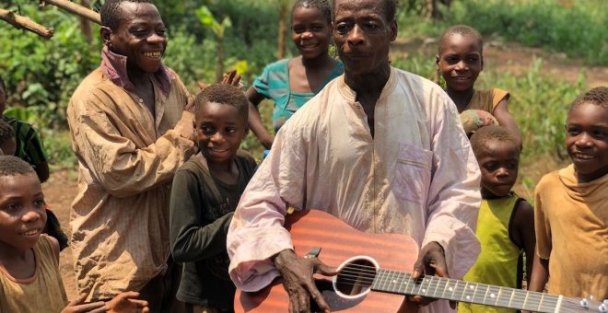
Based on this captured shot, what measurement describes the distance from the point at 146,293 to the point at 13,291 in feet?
3.27

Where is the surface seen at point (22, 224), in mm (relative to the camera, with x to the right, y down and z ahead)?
(-1004, 241, 3551)

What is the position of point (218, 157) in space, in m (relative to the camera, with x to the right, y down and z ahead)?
(-0.35, 0.01, 4.12)

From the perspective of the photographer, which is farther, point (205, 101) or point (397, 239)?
point (205, 101)

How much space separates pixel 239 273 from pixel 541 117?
6502mm

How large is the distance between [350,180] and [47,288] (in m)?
1.19

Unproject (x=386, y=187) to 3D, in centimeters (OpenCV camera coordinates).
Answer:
(29, 11, 345)

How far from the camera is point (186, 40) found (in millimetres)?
12297

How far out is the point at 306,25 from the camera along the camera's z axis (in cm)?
525

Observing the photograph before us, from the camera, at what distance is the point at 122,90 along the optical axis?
4.31 meters

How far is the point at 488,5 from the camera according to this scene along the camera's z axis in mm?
17203

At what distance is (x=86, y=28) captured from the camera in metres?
10.8

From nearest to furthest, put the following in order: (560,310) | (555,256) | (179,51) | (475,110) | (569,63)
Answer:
(560,310), (555,256), (475,110), (179,51), (569,63)

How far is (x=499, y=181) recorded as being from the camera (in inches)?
179

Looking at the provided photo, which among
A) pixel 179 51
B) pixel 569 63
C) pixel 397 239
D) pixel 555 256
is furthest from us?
pixel 569 63

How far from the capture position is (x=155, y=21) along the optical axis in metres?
4.43

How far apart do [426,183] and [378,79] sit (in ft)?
1.34

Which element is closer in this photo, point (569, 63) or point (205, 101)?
point (205, 101)

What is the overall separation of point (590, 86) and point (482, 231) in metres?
7.84

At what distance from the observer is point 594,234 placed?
12.8 ft

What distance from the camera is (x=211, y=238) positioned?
13.0ft

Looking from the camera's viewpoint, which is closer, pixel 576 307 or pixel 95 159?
pixel 576 307

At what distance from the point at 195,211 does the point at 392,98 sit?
103cm
